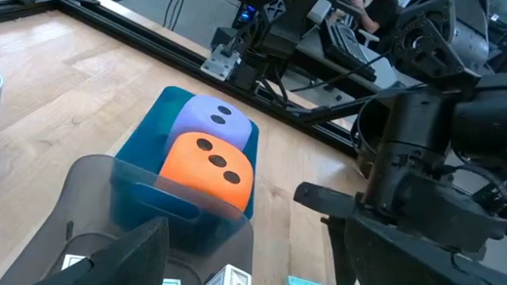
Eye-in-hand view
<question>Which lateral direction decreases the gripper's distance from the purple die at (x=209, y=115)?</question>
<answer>left</answer>
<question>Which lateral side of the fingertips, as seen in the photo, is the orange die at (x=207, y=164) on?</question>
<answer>left</answer>
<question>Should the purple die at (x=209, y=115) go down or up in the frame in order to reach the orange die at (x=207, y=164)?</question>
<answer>down</answer>
